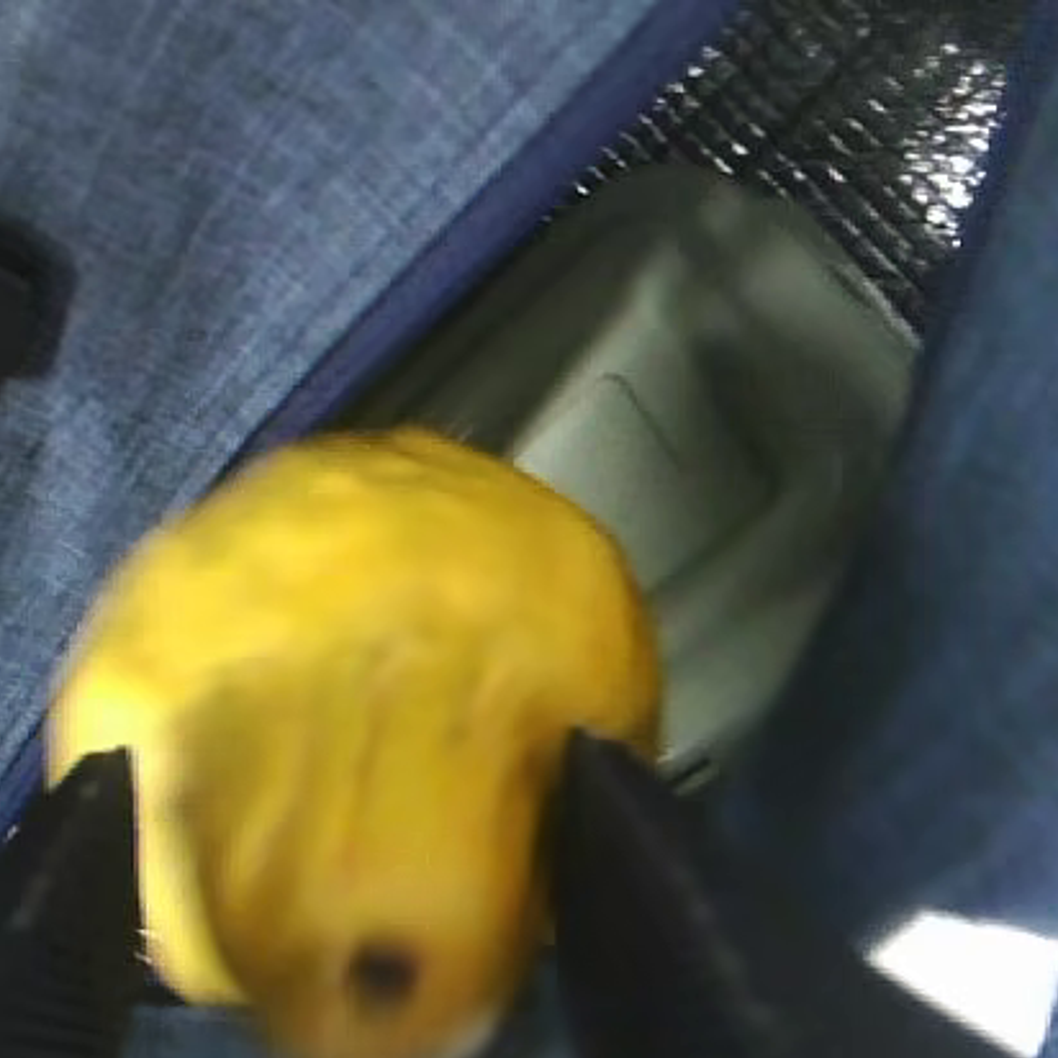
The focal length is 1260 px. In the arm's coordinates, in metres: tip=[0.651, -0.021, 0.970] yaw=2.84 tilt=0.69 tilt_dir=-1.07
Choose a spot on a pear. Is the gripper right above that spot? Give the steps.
Pear: at (363, 745)
Where the gripper would land: (343, 834)
Error right in the image ≈ 0.008 m
Error up in the image ≈ 0.010 m
Image right, in the arm's axes = (cos(yaw), sin(yaw)) = (cos(2.84), sin(2.84)) = (-0.955, 0.297)
Image up, in the arm's axes = (-sin(yaw), cos(yaw)) = (-0.297, -0.955)
Move = error right × image right + error up × image up = 0.008 × (-0.955, 0.297) + 0.010 × (-0.297, -0.955) = (-0.011, -0.007) m
New position = tip + move = (0.651, -0.021) + (-0.011, -0.007) = (0.640, -0.028) m
Length of the move = √((-0.011)² + (-0.007)²) = 0.013 m
Lined up (within 0.02 m)? 0.013 < 0.02, so yes
